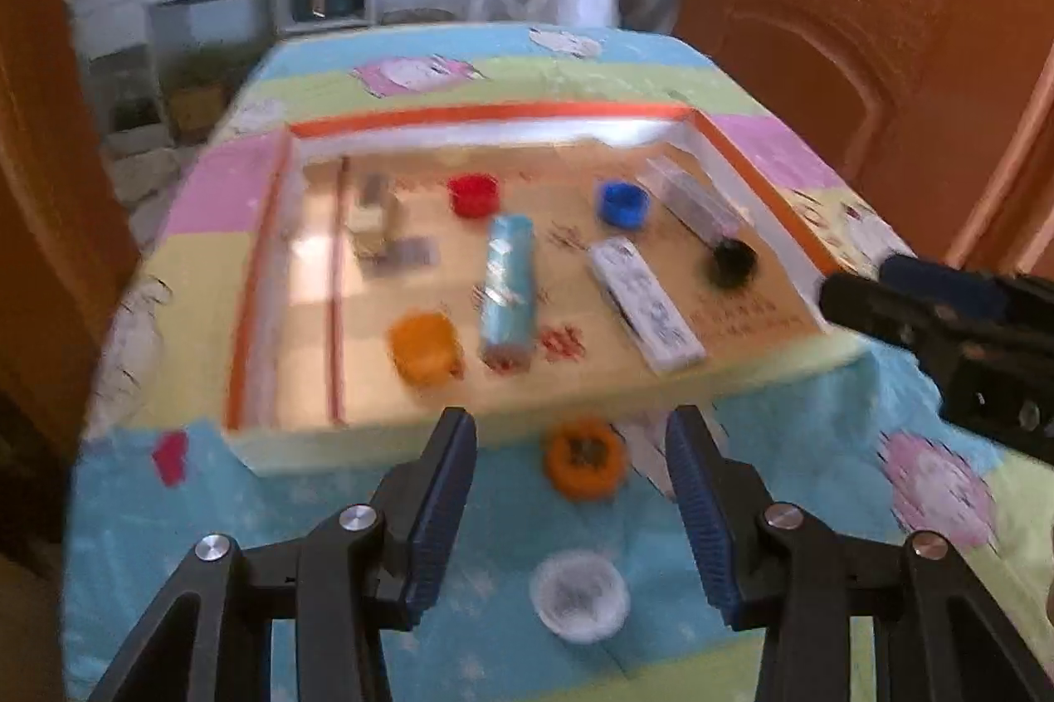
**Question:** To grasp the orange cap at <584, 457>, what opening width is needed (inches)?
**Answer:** about 1.3 inches

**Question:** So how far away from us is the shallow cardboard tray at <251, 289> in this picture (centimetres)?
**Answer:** about 19.6 centimetres

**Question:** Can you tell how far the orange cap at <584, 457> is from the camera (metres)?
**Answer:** about 0.184 metres

